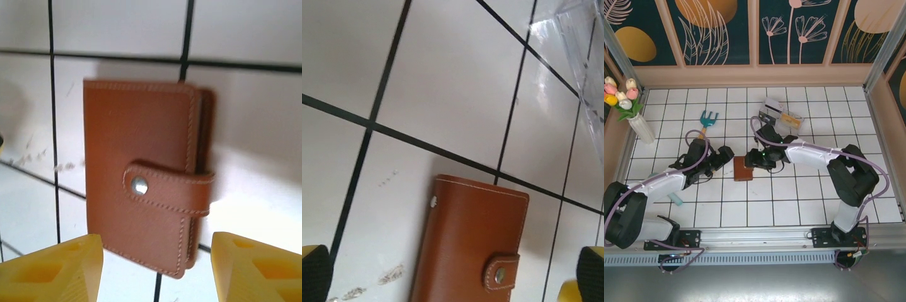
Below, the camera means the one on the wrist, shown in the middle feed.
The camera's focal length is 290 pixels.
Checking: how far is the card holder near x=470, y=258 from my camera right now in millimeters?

~160 millimetres.

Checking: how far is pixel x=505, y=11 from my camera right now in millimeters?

~198 millimetres.

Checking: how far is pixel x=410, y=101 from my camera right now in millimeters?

~150 millimetres.

